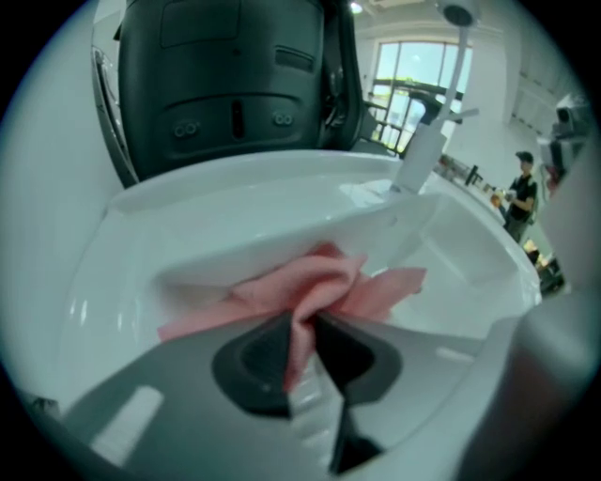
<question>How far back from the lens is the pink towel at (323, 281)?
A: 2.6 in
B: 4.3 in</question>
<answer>B</answer>
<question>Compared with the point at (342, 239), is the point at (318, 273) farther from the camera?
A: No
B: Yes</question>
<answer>A</answer>
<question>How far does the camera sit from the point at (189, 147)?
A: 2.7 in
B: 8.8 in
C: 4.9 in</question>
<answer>B</answer>
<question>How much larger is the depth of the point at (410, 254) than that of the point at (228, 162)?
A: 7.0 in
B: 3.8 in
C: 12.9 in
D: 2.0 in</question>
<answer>A</answer>
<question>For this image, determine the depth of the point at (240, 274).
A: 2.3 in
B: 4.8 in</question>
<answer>B</answer>
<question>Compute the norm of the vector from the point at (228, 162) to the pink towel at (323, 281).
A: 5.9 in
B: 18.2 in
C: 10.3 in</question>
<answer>A</answer>
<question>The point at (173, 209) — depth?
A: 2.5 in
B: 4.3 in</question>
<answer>B</answer>
